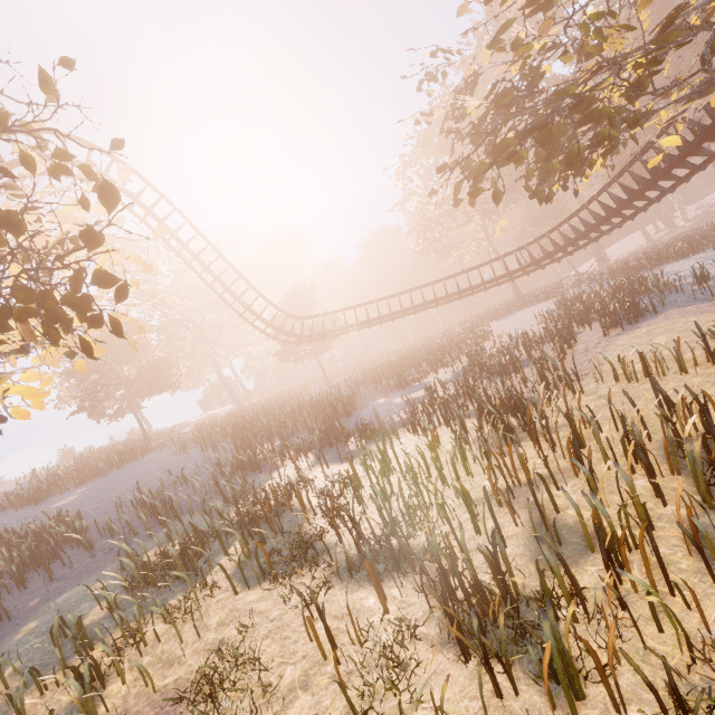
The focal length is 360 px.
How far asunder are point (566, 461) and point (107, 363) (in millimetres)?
36004

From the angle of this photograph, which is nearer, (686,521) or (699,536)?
(699,536)

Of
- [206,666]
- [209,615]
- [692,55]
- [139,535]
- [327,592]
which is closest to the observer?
[206,666]

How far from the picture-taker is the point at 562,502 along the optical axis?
676 centimetres

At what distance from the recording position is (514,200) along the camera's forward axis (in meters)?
38.6

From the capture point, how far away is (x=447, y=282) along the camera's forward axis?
70000 millimetres

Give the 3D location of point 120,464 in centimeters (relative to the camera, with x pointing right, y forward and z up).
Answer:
(-2040, 3072, -917)

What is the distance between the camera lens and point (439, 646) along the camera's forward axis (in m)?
4.94

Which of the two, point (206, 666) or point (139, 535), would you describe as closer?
point (206, 666)

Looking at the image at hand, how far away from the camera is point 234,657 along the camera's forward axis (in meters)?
5.76

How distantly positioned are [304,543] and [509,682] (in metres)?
5.55

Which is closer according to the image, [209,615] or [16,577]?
[209,615]

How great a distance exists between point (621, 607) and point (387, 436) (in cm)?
968

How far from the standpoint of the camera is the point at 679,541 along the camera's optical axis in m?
5.02

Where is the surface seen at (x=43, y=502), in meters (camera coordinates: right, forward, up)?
(-21.51, 24.45, -9.90)

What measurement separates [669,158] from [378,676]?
19.6m

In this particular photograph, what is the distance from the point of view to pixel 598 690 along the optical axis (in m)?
3.74

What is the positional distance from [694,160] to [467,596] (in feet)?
314

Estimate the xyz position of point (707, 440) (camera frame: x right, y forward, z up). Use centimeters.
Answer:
(665, 679, -158)

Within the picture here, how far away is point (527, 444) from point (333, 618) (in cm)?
607

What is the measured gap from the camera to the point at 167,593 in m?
8.86

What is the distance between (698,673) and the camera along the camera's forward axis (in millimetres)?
3389

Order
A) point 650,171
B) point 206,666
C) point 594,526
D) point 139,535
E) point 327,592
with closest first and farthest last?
1. point 594,526
2. point 206,666
3. point 327,592
4. point 139,535
5. point 650,171
